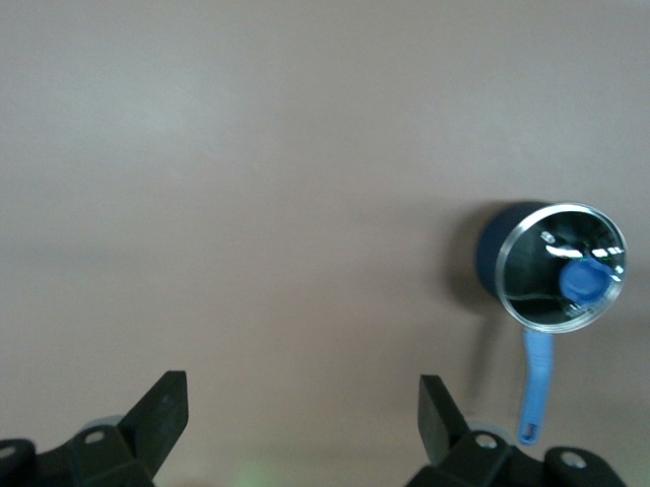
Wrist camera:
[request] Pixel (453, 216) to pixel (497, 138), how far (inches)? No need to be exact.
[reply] about 5 in
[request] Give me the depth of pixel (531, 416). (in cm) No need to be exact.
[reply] about 54 cm
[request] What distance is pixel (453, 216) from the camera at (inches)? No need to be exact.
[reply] about 23 in
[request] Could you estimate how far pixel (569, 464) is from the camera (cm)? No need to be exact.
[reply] about 9 cm
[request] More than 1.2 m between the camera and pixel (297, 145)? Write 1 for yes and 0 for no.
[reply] 0
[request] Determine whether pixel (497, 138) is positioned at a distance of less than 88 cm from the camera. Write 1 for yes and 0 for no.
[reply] 1
